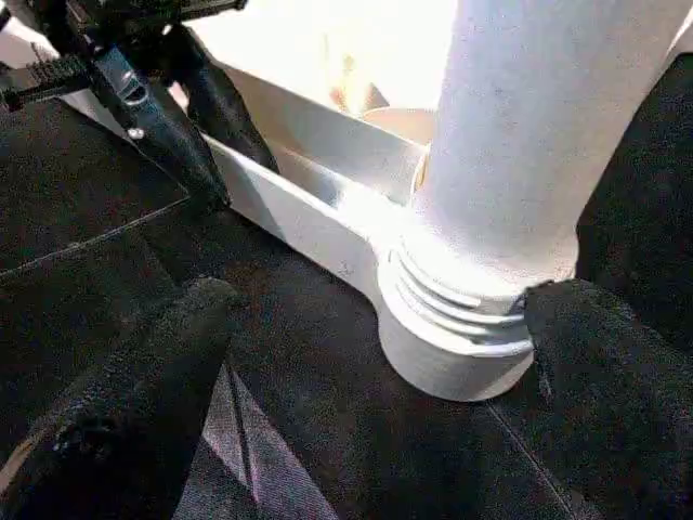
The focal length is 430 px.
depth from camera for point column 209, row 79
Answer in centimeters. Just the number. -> 22.1
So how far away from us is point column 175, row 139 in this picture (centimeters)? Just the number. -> 18.5
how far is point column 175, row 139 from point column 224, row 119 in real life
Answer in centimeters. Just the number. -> 4.3
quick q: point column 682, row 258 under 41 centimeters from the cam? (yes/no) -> Yes
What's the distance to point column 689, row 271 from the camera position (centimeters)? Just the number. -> 21.8
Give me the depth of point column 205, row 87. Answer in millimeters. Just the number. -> 221
